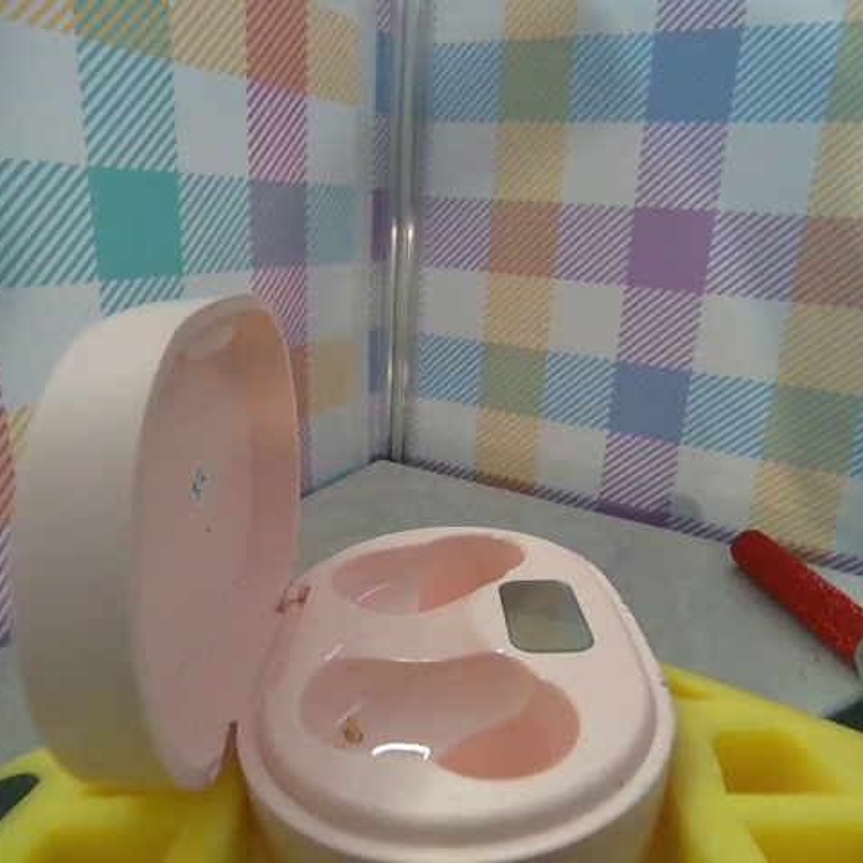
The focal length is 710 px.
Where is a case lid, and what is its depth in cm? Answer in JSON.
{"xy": [128, 657], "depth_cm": 5.0}
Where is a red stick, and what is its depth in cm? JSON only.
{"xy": [835, 619], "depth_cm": 55.4}
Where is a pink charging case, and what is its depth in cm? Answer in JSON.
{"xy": [448, 696], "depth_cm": 6.8}
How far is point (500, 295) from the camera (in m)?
0.892
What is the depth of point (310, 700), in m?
0.067
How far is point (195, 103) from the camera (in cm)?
61.5
